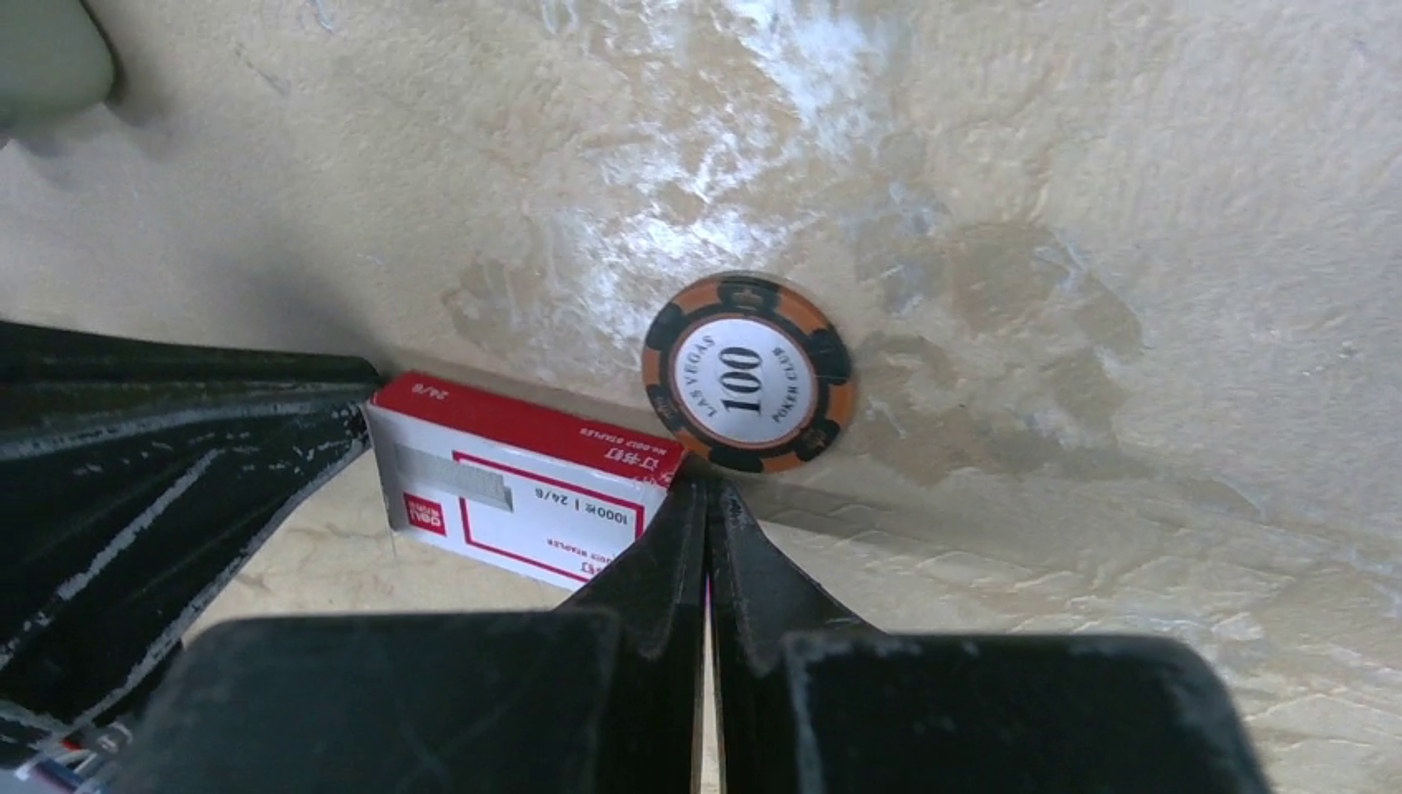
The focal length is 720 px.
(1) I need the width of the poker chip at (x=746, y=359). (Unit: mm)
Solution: 39 millimeters
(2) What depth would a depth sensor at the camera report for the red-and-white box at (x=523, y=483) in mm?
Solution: 148 millimeters
